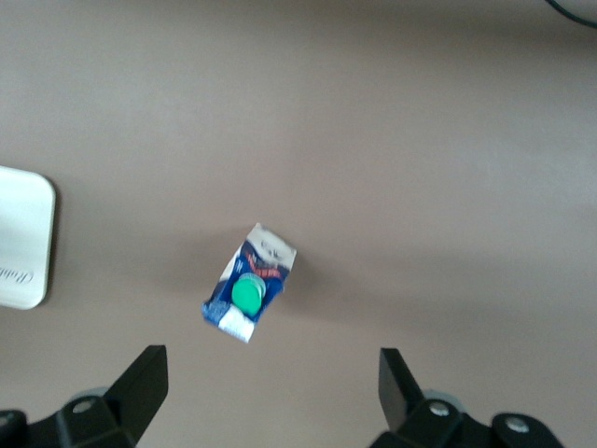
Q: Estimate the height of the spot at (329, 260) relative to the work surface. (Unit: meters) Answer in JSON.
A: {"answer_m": 0.000}
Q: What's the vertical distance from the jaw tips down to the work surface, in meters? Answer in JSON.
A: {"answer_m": 0.387}
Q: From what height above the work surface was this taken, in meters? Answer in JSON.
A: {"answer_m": 0.539}
